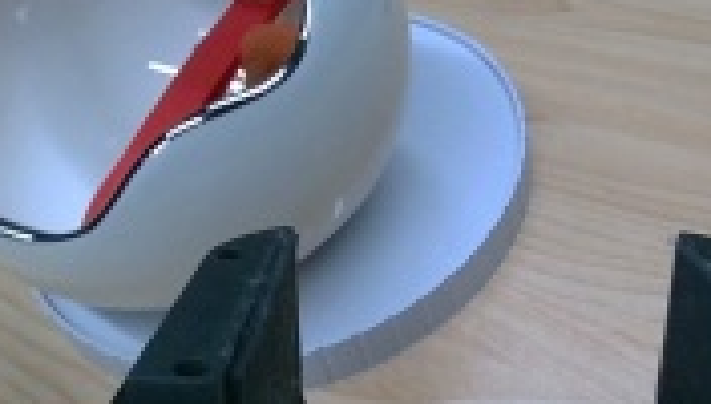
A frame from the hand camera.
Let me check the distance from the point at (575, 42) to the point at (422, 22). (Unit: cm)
5.7 centimetres
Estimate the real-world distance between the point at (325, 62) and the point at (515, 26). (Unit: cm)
16.3 centimetres
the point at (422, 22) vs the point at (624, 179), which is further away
the point at (422, 22)
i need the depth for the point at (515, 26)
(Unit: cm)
34.0 centimetres
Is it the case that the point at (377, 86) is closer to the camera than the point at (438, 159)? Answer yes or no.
yes
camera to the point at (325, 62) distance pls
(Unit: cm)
19.7 centimetres
